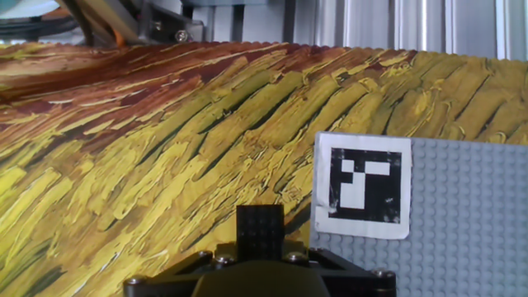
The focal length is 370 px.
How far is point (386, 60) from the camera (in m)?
0.278
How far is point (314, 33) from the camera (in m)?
0.285
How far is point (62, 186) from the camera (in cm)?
27.4
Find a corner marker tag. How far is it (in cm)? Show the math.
Position in the image: (361, 167)
Endpoints: (359, 235), (364, 134)
Size in pixels = sqrt((364 - 359)^2 + (235 - 134)^2) = 101 px
Real size: about 7.1 cm
Depth = focal length * real size / size in pixels = 370 * 7.1 / 101 = 26.0 cm
